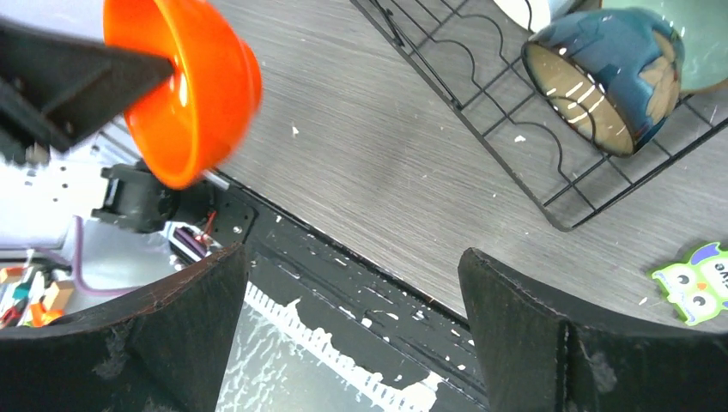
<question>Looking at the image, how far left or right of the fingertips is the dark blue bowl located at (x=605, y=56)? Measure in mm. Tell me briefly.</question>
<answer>166mm to the right, roughly.</answer>
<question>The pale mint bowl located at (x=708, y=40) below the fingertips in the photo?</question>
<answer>No.</answer>
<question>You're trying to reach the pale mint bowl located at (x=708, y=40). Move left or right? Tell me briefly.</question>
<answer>Looks like right.</answer>
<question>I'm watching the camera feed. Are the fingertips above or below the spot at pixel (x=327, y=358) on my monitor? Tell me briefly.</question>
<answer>The fingertips appear above the spot at pixel (x=327, y=358) in the photo.</answer>
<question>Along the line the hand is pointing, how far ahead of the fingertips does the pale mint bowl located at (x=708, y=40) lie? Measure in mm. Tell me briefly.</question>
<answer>About 192mm.</answer>
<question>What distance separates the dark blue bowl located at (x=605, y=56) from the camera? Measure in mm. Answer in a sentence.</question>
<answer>I'd estimate 242mm.</answer>
